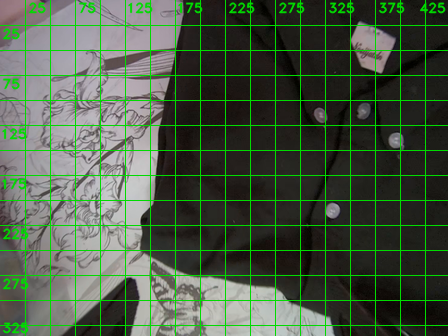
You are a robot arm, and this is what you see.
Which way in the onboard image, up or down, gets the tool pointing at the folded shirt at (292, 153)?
Head up to aim at the folded shirt at (292, 153).
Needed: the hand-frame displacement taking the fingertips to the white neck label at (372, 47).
Move the gripper 4.4 in to the right, 3.9 in up and 5.0 in forward.
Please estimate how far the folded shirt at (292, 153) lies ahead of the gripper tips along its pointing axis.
Looks like 3.6 in.
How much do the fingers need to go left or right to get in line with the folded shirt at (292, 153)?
Probably 1.9 in to the right.
